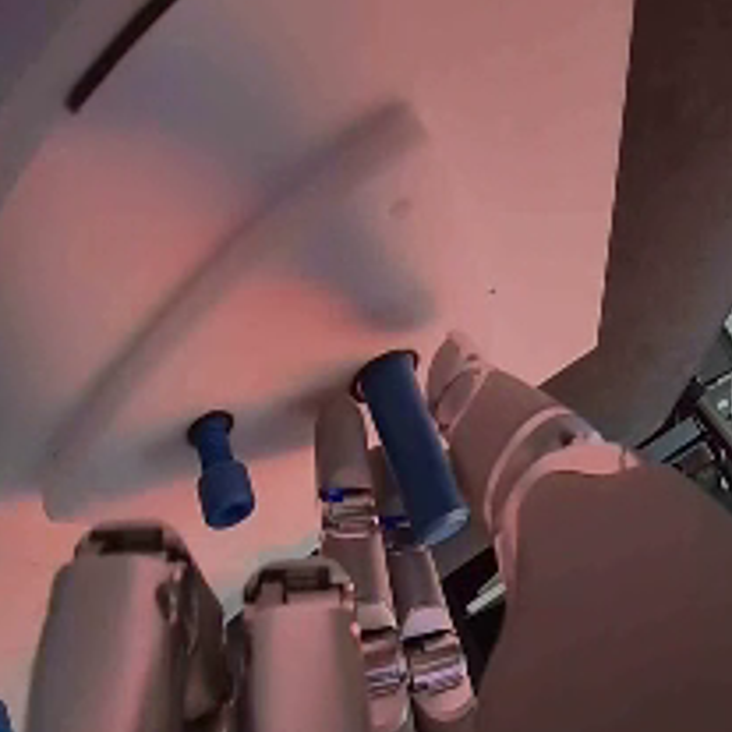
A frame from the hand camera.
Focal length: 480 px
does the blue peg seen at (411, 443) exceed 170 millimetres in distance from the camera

No

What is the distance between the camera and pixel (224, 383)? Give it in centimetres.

Approx. 11.6 centimetres

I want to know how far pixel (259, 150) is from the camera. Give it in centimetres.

Approx. 8.3 centimetres

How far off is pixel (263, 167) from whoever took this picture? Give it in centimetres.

Approx. 8.6 centimetres

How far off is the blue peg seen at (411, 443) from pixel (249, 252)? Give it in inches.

Approx. 2.3 inches

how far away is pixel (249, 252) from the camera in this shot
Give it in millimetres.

Approx. 95 millimetres

